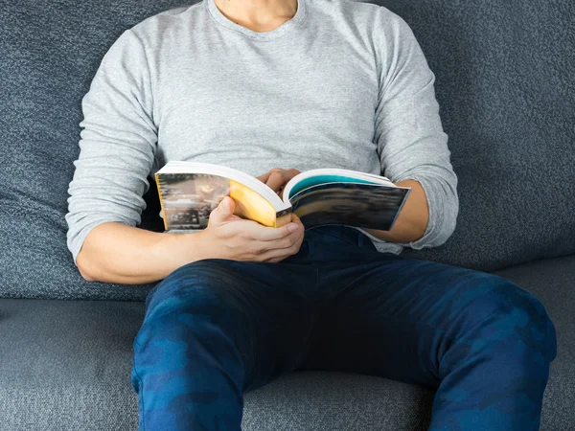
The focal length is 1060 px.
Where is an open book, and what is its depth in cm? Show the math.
Position in the image: (268, 206)
Endpoints: (159, 192), (404, 200)
Size in pixels = sqrt((404 - 159)**2 + (200 - 192)**2) = 245 px
Physical size ~ 33.0 cm
Distance = focal length * physical size / size in pixels = 1060 * 33.0 / 245 = 142.8 cm
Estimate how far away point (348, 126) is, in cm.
167.1
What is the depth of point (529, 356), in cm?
127.0
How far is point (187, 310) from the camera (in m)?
1.233
